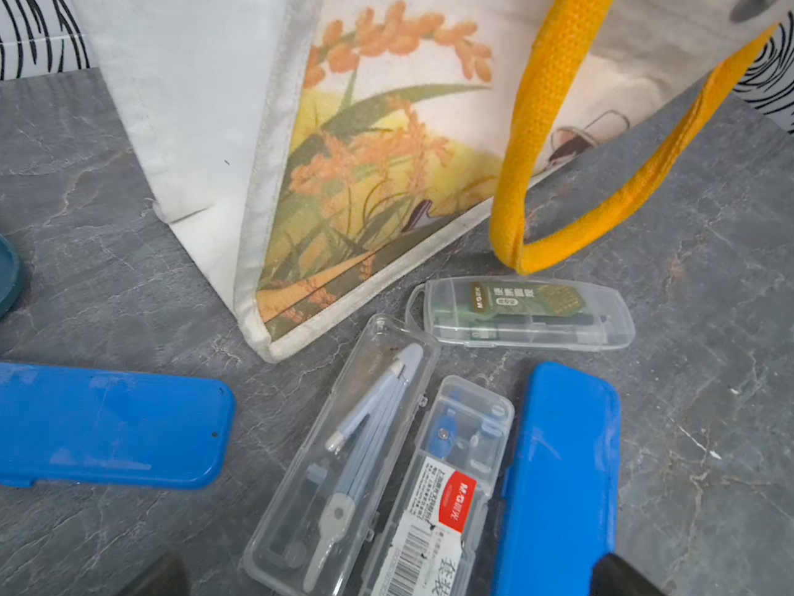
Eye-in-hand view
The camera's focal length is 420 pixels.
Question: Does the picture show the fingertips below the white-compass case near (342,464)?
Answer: Yes.

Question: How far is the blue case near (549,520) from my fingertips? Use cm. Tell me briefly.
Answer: About 12.8cm from the blue case near (549,520).

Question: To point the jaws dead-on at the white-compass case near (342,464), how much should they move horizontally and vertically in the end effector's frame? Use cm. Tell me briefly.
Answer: Go 2.4cm to the left and 5.9cm down.

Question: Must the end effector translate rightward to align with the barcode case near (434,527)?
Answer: Yes

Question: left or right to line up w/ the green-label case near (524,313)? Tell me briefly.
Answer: That's right.

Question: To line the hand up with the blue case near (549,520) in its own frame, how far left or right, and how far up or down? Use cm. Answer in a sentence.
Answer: It's 7.4cm to the right and 7.4cm down in the gripper's frame.

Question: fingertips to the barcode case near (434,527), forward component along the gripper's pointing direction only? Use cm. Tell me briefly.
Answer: About 6.8cm along the axis.

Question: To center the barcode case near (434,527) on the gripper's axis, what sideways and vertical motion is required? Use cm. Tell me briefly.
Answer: You'd move 1.9cm to the right and 7.2cm down.

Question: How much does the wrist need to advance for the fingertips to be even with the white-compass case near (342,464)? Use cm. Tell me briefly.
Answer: Looks like 9.2cm.

